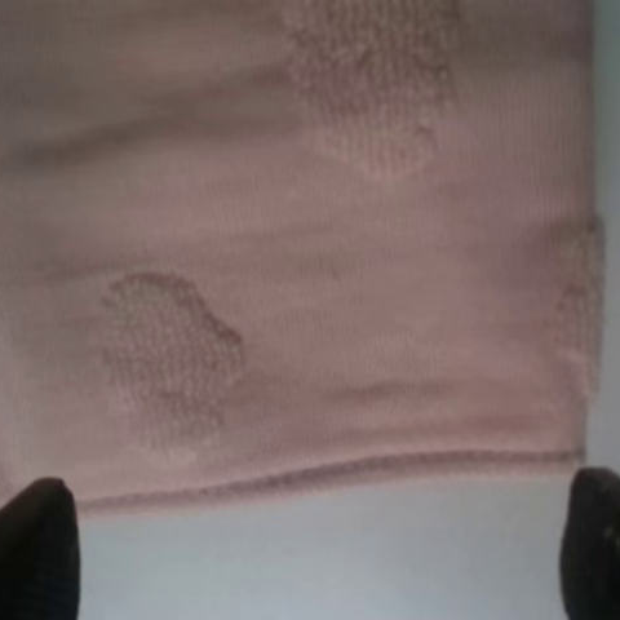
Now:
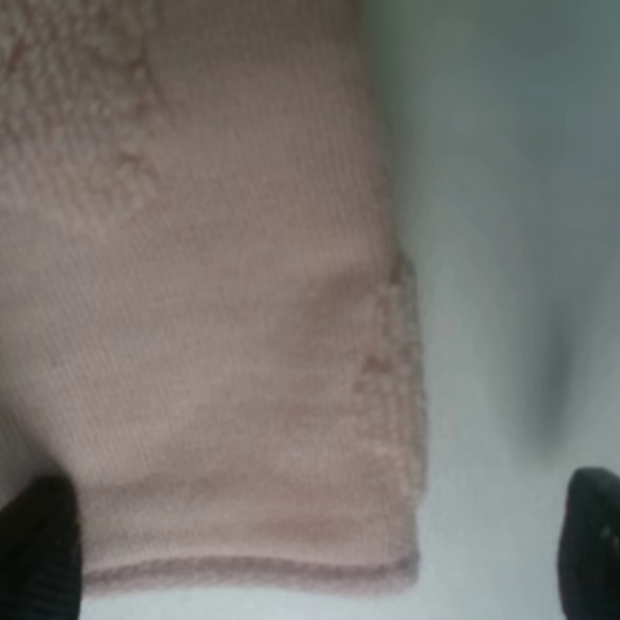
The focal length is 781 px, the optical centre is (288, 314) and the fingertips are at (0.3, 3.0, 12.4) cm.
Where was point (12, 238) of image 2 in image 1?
[330, 181]
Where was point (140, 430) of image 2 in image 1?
[383, 342]
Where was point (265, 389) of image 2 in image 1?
[487, 310]
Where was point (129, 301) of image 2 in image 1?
[396, 236]
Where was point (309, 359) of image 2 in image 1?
[525, 286]
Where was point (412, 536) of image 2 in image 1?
[584, 431]
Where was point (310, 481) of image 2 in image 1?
[517, 382]
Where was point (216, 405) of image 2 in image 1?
[445, 324]
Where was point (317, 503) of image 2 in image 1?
[521, 400]
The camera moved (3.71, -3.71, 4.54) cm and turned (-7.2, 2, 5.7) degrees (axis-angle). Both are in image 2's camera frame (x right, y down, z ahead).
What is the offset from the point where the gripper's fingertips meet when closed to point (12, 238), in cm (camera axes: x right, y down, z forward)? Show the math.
Match in image 1: (330, 181)
Lens distortion: small
With the camera's turn undone = (330, 181) rotated by (7.2, -2, -5.7) degrees = (285, 75)
Parallax in x = 285 - 12 = 273 px
Pixels from centre = 285 - 288 = -3 px
Depth = (focal length * move right - pixels from centre * move ahead) / parallax = (781 * 3.71 - (-3) * 4.54) / 273 = (2897.51 - (-13.62)) / 273 = 2911.13 / 273 = 10.7 cm
Right of the camera = (x - centre x) * depth / focal length = (12 - 288) * 10.7 / 781 = -3.8 cm
Down from the camera = (y - centre y) * depth / focal length = (238 - 314) * 10.7 / 781 = -1.0 cm
Offset = (right, down, depth) - fingertips = (-3.8, -1.0, 10.7) - (0.3, 3.0, 12.4) = (-4.1, -4.0, -1.7) cm
Between the fingers? no
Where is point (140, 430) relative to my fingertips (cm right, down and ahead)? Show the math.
Match in image 1: (383, 342)
Lens distortion: small
With the camera's turn undone = (383, 342) rotated by (7.2, -2, -5.7) degrees = (353, 236)
Parallax in x = 353 - 140 = 213 px
Pixels from centre = 353 - 288 = 65 px
Depth = (focal length * move right - pixels from centre * move ahead) / parallax = (781 * 3.71 - 65 * 4.54) / 213 = (2897.51 - 295.1) / 213 = 2602.41 / 213 = 12.2 cm
Right of the camera = (x - centre x) * depth / focal length = (140 - 288) * 12.2 / 781 = -2.3 cm
Down from the camera = (y - centre y) * depth / focal length = (430 - 314) * 12.2 / 781 = 1.8 cm
Offset = (right, down, depth) - fingertips = (-2.3, 1.8, 12.2) - (0.3, 3.0, 12.4) = (-2.6, -1.2, -0.2) cm
Between the fingers? maybe
